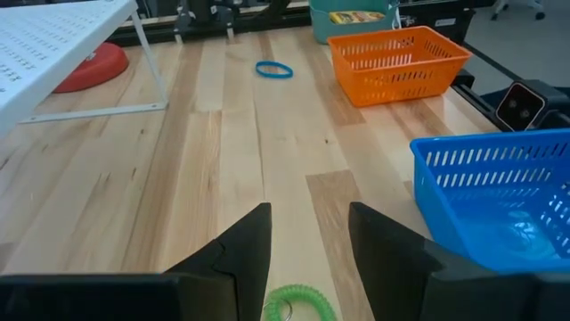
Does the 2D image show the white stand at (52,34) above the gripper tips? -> Yes.
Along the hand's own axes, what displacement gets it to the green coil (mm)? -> 7 left; 100 down; 62 forward
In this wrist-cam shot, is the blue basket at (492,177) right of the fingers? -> Yes.
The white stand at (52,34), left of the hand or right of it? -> left
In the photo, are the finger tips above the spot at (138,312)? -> Yes.
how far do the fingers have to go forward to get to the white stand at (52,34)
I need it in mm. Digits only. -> 167
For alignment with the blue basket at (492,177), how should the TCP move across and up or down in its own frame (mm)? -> 170 right; 43 down
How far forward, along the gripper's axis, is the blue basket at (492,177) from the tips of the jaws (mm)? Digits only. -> 137
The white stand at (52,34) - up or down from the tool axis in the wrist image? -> up
